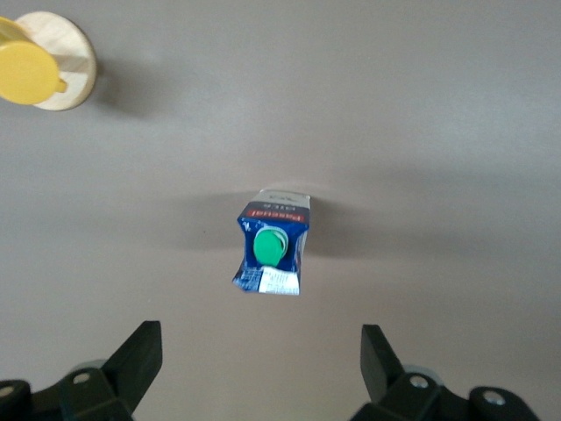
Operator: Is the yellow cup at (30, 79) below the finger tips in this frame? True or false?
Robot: False.
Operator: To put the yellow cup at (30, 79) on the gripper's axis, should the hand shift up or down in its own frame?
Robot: Move up.
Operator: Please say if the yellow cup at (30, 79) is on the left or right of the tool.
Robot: Pretty sure it's left.
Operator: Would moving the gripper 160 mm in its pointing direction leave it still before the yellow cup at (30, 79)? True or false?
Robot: True
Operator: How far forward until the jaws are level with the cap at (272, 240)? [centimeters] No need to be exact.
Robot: The cap at (272, 240): 16 cm.
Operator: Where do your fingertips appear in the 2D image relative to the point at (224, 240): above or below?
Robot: The fingertips appear below the point at (224, 240) in the 2D image.
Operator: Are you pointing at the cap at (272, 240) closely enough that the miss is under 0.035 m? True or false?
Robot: True
